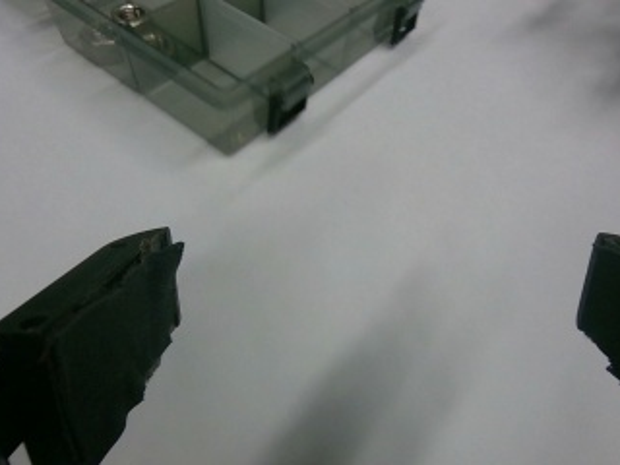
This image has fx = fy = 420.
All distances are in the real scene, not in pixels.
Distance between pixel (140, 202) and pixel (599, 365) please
8.4 in
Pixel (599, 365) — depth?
6.8 in
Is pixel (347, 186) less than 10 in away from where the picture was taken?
yes
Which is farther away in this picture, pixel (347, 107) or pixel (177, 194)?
pixel (347, 107)
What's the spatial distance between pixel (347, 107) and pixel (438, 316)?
5.2 in
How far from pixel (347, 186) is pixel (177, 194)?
3.2 in
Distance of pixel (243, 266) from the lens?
7.1 in
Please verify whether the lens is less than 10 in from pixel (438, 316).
yes
